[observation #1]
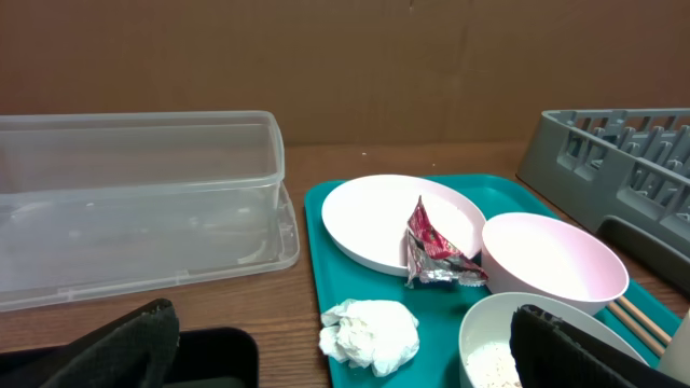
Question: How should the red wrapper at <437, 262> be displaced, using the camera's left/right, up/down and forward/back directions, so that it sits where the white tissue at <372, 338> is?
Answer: Left 5.9 cm, down 4.4 cm, back 5.1 cm.

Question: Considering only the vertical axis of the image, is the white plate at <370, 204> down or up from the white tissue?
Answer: Up.

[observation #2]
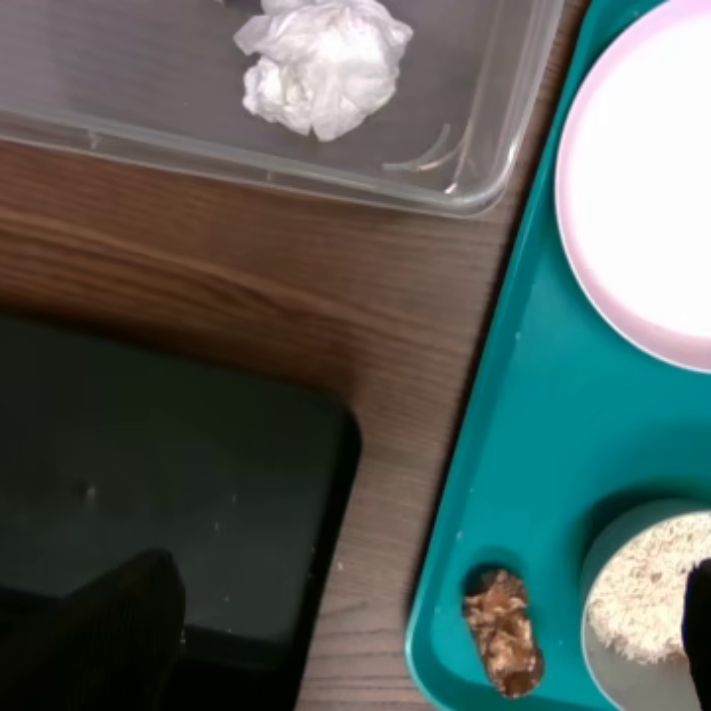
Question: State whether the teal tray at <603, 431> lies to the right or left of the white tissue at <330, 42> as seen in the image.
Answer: Right.

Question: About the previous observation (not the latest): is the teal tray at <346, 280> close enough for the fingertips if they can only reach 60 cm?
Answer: Yes.

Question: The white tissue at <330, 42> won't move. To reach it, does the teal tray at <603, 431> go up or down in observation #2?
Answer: Up.

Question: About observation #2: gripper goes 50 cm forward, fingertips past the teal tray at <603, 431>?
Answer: Yes.

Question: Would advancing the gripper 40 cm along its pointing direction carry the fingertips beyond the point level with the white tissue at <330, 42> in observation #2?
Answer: Yes.

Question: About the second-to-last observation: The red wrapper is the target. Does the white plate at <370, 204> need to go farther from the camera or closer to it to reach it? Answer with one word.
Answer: Closer.

